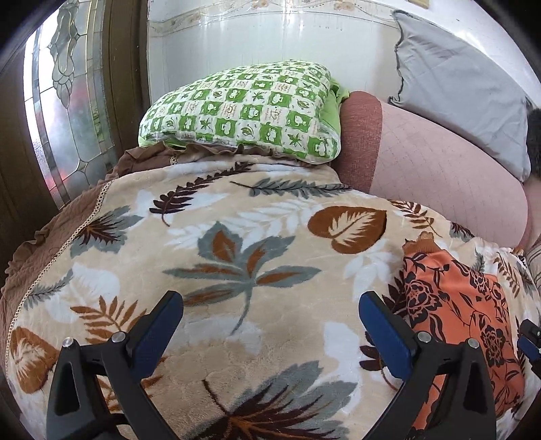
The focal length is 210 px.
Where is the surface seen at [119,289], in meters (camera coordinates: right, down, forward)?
(-0.188, 0.071, 0.202)

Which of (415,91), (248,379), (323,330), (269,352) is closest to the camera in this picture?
(248,379)

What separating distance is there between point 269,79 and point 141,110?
0.72 m

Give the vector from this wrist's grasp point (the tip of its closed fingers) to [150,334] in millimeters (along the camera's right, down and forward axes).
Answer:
(-50, 8, -61)

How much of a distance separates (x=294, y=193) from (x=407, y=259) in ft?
0.71

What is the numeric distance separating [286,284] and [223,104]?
37.3 centimetres

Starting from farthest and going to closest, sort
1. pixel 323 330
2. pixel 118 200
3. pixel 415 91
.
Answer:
pixel 415 91 > pixel 118 200 > pixel 323 330

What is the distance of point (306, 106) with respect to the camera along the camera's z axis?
0.34 metres

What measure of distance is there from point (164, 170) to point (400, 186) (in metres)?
0.50

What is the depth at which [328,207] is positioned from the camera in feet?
1.13

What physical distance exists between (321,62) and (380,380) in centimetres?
80.9

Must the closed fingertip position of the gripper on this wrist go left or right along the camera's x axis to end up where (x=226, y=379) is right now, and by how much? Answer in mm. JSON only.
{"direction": "left", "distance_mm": 39}

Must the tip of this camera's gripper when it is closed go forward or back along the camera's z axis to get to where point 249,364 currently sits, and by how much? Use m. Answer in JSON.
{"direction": "forward", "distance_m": 0.036}

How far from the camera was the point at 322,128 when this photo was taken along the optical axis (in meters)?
0.35

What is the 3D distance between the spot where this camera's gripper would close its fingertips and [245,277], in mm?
114

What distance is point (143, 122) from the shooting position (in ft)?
1.40

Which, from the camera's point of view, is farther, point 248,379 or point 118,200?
point 118,200

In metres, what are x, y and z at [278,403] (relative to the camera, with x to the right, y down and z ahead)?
(0.008, 0.154, 0.140)

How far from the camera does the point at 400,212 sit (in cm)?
36.4

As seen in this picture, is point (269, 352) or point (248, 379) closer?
point (248, 379)

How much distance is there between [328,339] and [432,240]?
196 millimetres

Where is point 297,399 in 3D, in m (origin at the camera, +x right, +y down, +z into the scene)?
(0.025, 0.152, 0.144)

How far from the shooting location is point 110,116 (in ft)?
1.85

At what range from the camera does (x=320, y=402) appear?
0.14 meters

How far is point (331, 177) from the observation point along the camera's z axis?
1.409 ft

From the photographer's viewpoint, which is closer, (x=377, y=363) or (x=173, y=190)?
(x=377, y=363)

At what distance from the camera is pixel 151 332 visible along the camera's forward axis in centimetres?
7.1
